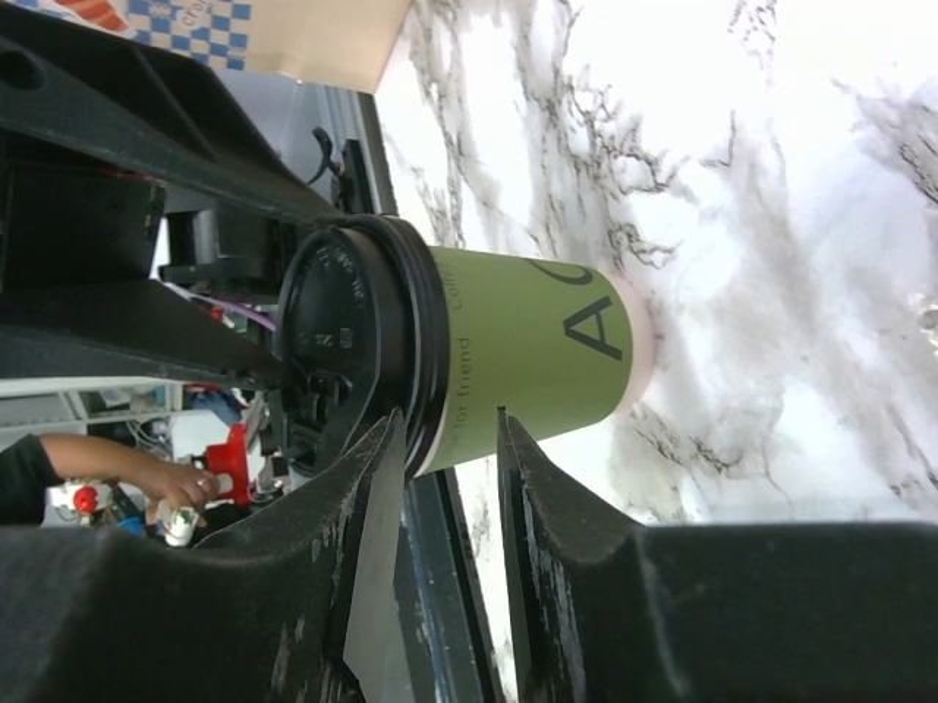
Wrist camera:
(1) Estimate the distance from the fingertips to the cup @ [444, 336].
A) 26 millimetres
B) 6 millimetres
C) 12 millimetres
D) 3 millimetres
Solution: A
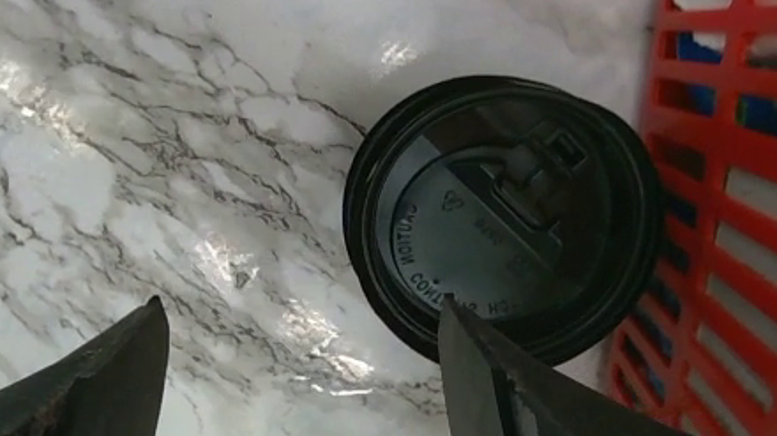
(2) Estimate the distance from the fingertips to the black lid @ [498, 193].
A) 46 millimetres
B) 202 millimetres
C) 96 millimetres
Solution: C
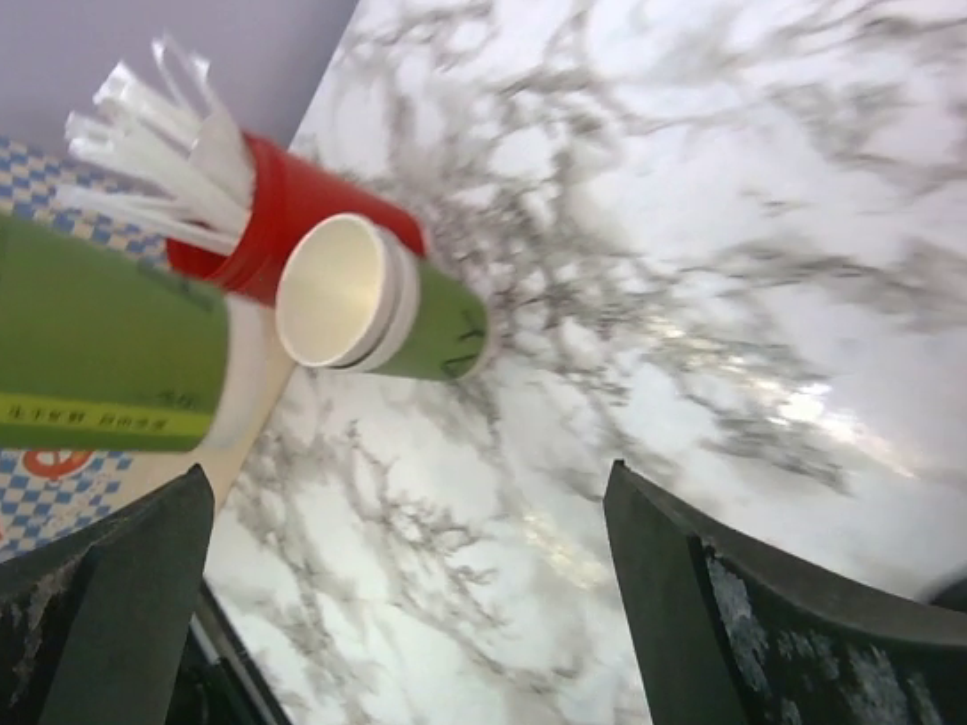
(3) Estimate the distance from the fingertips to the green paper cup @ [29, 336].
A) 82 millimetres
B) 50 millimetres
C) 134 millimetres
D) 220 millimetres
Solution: C
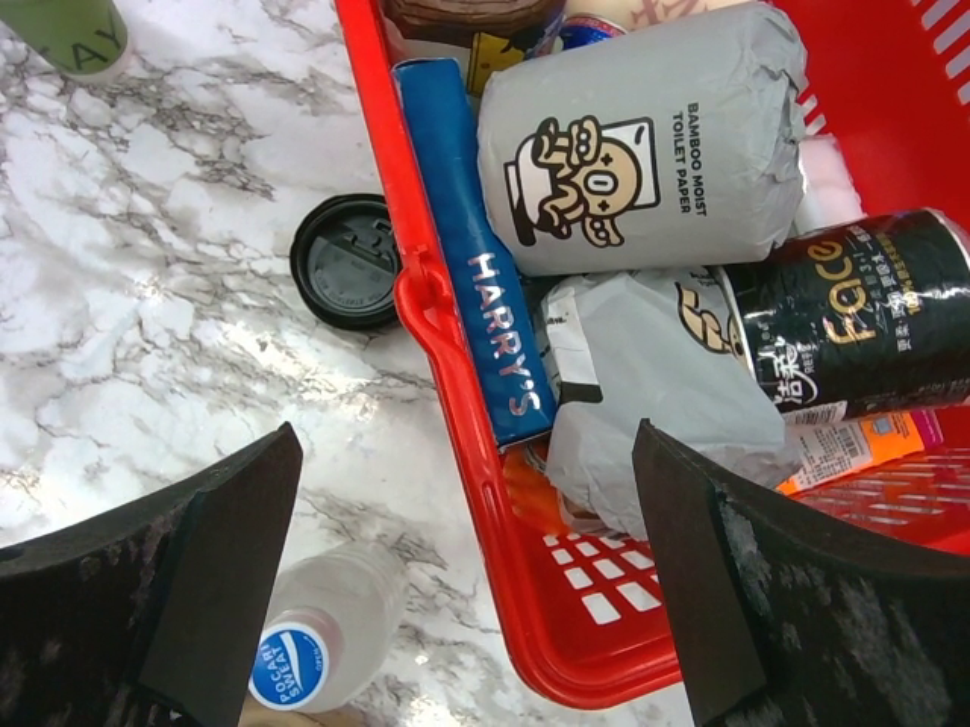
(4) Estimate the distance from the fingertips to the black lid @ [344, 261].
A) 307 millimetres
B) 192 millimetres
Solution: A
